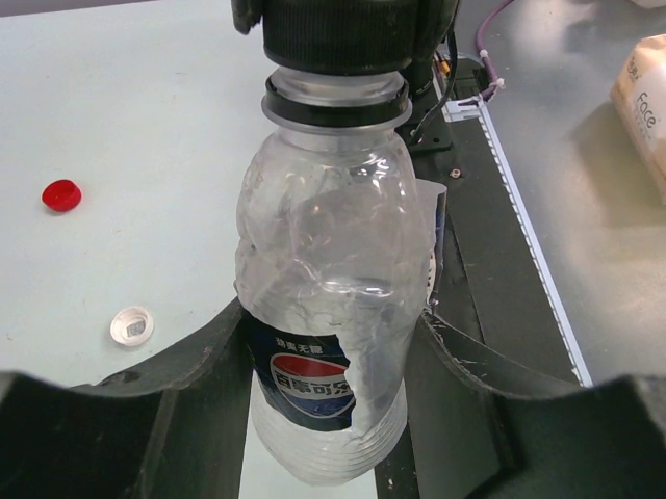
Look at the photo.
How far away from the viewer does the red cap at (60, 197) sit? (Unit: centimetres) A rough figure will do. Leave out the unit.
38
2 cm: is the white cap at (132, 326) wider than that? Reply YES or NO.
YES
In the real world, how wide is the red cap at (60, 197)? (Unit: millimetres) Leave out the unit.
31
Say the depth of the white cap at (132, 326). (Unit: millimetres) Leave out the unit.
327
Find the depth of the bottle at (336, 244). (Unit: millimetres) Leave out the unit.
91
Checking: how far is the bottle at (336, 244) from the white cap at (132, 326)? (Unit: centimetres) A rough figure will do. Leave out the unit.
29
